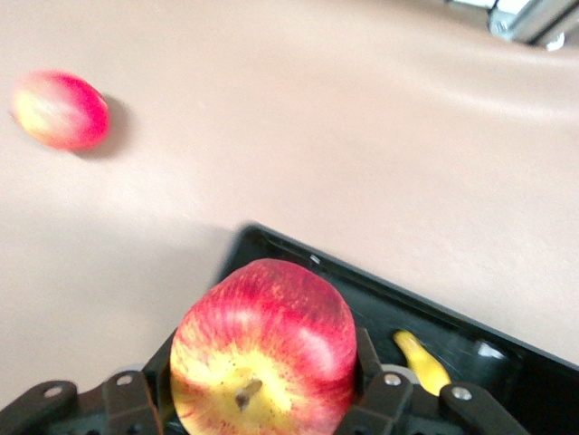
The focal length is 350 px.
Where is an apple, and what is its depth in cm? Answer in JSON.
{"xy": [264, 348], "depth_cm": 11.8}
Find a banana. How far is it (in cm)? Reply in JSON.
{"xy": [432, 376], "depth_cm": 32.9}
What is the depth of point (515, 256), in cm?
36.8
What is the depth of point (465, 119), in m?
0.38
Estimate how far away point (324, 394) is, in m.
0.12
